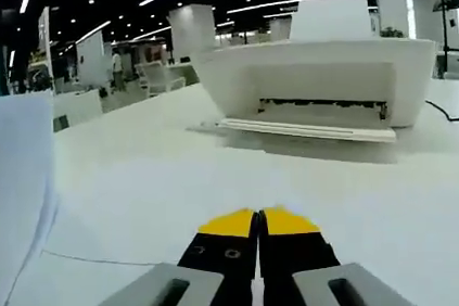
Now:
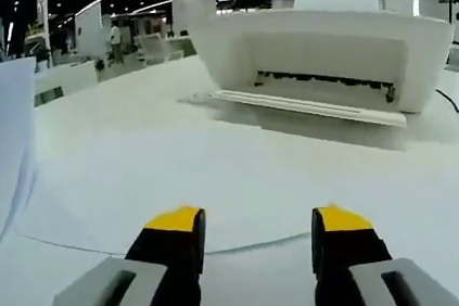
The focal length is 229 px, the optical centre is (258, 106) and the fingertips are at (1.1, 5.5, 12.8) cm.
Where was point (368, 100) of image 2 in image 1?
[362, 119]
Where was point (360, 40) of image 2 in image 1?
[350, 66]
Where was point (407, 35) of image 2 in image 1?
[394, 57]
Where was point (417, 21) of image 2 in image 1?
[402, 43]
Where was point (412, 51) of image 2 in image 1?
[400, 72]
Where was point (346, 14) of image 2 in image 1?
[335, 44]
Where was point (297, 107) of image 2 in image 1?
[297, 132]
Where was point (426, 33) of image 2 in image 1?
[412, 54]
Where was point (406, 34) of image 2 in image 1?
[393, 56]
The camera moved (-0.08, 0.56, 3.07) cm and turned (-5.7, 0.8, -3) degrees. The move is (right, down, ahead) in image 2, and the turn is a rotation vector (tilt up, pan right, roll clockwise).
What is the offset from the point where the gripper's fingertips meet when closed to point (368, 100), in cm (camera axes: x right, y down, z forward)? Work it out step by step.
Match in image 1: (362, 119)
Lens distortion: significant, but it mostly cancels in the depth
Without the rotation = (362, 119) rotated by (5.7, -0.8, 3) degrees = (358, 101)
Parallax in x = 358 - 368 = -10 px
Pixels from centre = 358 - 258 = 100 px
Depth = (focal length * move right - pixels from centre * move ahead) / parallax = (229 * (-0.08) - 100 * 3.07) / (-10) = (-18.32 - 307) / (-10) = -325.32 / (-10) = 32.5 cm
Right of the camera: about 17.0 cm
Down from the camera: about -0.9 cm
From the fingertips = (right, down, depth) - fingertips = (17.0, -0.9, 32.5) - (1.1, 5.5, 12.8) = (15.9, -6.4, 19.7) cm
Would the fingertips close on that exact spot? no
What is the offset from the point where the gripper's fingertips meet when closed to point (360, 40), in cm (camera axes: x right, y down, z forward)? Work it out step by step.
Match in image 1: (350, 66)
Lens distortion: too large to triangulate
Depth by eye: about 28.1 cm
Right of the camera: about 14.0 cm
Down from the camera: about -9.0 cm
From the fingertips = (right, down, depth) - fingertips = (14.0, -9.0, 28.1) - (1.1, 5.5, 12.8) = (12.9, -14.5, 15.3) cm
Would the fingertips close on that exact spot? no
